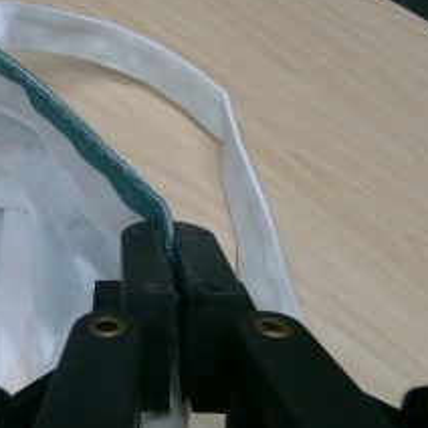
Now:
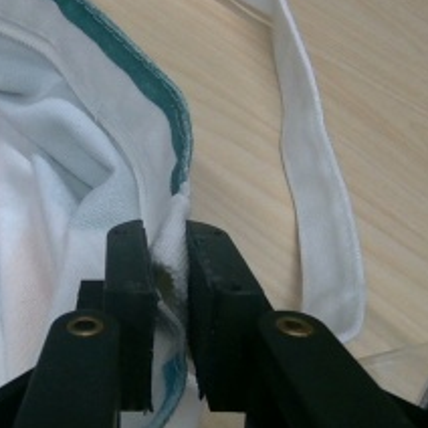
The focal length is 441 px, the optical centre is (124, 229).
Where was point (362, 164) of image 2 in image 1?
[356, 280]
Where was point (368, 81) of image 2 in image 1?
[365, 190]
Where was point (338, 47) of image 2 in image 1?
[336, 154]
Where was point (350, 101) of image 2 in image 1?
[346, 212]
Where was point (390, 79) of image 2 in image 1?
[387, 188]
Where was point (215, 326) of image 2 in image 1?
on the gripper
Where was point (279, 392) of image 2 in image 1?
on the gripper
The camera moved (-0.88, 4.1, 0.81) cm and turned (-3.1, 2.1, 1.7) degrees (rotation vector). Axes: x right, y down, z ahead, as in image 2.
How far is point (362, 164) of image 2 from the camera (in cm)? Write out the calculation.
Match in image 1: (356, 280)
Lens distortion: small
Corrected for the turn = (356, 280) rotated by (3.1, -2.1, -1.7) degrees = (336, 249)
Disparity in y = 249 − 164 = 85 px
Pixels from centre = 249 − 229 = 20 px
Depth = (focal length × move down − pixels from centre × move ahead) / disparity = (441 × 4.1 − 20 × 0.81) / 85 = (1808.1 − 16.2) / 85 = 1791.9 / 85 = 21.1 cm
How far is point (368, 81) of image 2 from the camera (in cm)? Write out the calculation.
Match in image 1: (365, 190)
Lens distortion: small
Corrected for the turn = (365, 190) rotated by (3.1, -2.1, -1.7) degrees = (344, 160)
Disparity in y = 160 − 81 = 79 px
Pixels from centre = 160 − 229 = -69 px
Depth = (focal length × move down − pixels from centre × move ahead) / disparity = (441 × 4.1 − (-69) × 0.81) / 79 = (1808.1 − (-55.89)) / 79 = 1863.99 / 79 = 23.6 cm
